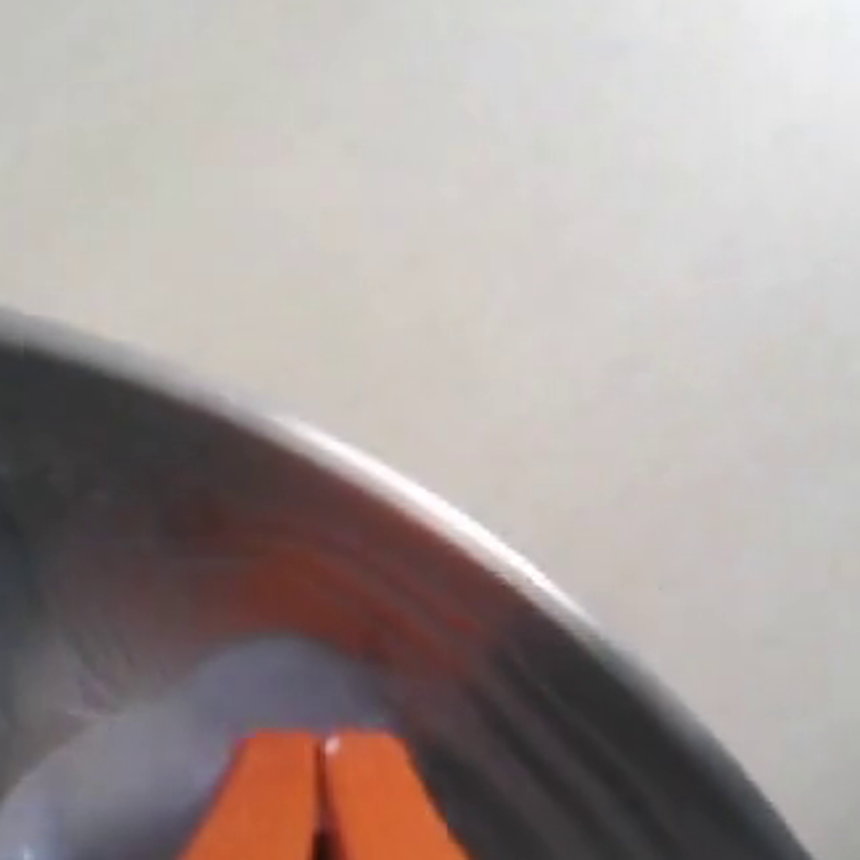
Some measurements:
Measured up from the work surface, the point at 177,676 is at 0.000 m.
